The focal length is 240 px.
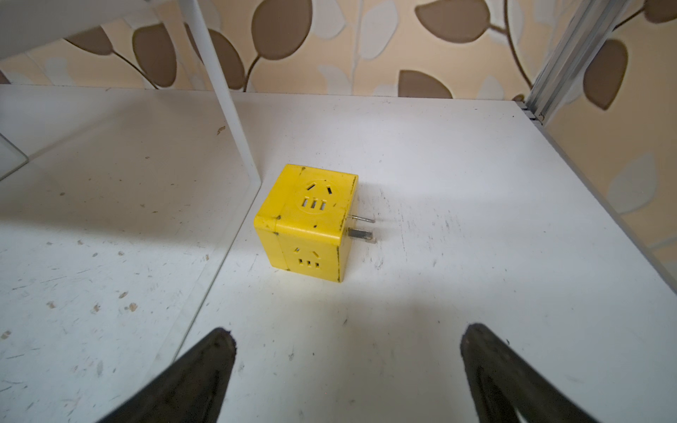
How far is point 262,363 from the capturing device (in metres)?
0.152

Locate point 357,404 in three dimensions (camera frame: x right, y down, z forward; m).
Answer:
(0.008, 0.109, 0.139)

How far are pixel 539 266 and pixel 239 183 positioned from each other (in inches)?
11.54

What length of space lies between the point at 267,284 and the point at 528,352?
18.7cm

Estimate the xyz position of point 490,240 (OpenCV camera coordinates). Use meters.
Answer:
(0.132, 0.028, 0.214)

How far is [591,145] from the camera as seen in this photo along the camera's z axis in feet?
1.074

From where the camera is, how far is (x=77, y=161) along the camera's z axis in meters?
0.280

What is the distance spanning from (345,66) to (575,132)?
36.1 cm

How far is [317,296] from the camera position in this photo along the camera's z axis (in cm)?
18.0

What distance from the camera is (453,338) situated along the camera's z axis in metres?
0.162

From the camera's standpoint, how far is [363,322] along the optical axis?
6.63 inches

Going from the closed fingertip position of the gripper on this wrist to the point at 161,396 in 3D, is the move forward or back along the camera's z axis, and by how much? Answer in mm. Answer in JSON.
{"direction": "back", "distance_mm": 25}

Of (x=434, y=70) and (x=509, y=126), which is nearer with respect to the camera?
(x=509, y=126)

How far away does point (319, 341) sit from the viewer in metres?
0.161

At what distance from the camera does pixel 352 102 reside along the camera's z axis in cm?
37.6

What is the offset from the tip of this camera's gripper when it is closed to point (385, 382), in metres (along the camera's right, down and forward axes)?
(0.025, 0.051, 0.051)

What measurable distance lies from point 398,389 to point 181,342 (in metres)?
0.144

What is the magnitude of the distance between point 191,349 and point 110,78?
1.812 ft

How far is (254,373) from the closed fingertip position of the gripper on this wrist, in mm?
91

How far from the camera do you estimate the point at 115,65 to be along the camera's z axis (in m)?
0.404

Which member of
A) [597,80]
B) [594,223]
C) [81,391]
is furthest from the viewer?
[597,80]

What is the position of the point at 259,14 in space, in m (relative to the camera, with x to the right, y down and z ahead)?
(-0.125, -0.265, 0.349)

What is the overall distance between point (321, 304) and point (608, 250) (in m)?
0.253

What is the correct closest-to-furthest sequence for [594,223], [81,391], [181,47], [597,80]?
1. [81,391]
2. [594,223]
3. [597,80]
4. [181,47]

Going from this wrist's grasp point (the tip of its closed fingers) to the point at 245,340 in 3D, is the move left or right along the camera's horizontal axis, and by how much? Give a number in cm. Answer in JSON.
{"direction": "left", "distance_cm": 6.8}

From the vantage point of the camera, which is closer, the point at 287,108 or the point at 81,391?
the point at 81,391
